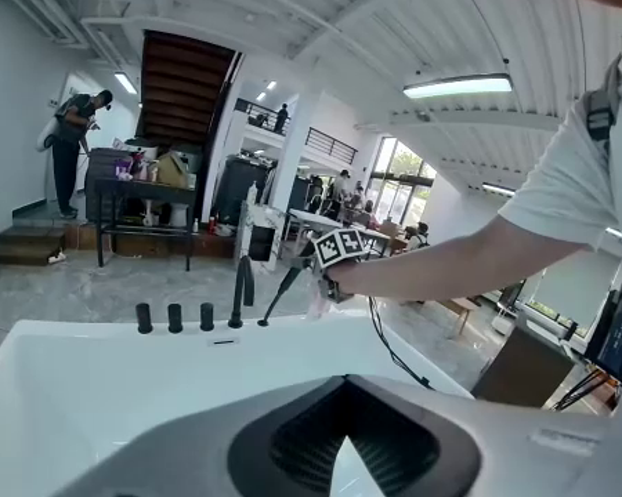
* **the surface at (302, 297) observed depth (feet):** 7.6
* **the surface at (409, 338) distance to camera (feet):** 6.4
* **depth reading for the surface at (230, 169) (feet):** 8.9
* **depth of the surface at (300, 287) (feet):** 8.3
